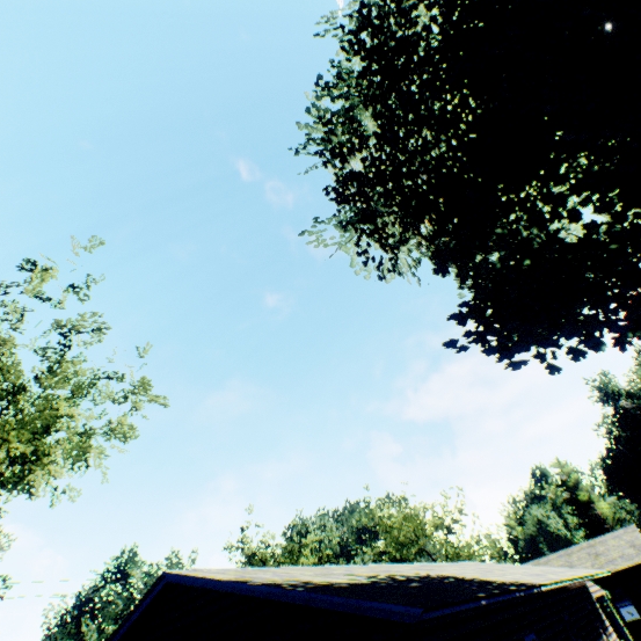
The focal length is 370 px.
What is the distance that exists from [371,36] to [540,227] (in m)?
10.2

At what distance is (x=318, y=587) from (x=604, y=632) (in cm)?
1826

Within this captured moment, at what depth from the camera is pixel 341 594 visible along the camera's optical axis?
6380 mm

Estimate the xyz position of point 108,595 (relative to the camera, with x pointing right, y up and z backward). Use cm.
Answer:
(-4070, -5257, -7251)

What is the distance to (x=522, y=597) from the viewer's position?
11883mm

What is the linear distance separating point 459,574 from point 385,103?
15.3 meters

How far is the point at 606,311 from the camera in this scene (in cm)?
885

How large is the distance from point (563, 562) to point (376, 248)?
95.1ft

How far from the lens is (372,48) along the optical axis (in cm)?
1355

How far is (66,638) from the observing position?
60.9 meters

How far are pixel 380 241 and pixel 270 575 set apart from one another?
1231 centimetres

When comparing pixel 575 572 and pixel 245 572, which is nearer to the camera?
pixel 245 572

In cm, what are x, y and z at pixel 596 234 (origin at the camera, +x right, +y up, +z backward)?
(633, 199, -844)

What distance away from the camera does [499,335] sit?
38.0 ft

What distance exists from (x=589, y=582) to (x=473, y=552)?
62.5 meters

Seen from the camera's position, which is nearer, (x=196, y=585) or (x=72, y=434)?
(x=196, y=585)

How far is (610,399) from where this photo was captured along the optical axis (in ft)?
226

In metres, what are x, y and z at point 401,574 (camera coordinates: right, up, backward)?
(2.40, -7.44, -11.07)

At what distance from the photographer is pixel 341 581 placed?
8.43m

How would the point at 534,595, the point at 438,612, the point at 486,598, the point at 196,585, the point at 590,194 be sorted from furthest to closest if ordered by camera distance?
1. the point at 590,194
2. the point at 534,595
3. the point at 196,585
4. the point at 486,598
5. the point at 438,612

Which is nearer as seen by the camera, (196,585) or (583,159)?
(196,585)

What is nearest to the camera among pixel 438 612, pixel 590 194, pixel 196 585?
pixel 438 612

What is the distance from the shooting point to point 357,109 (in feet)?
54.7
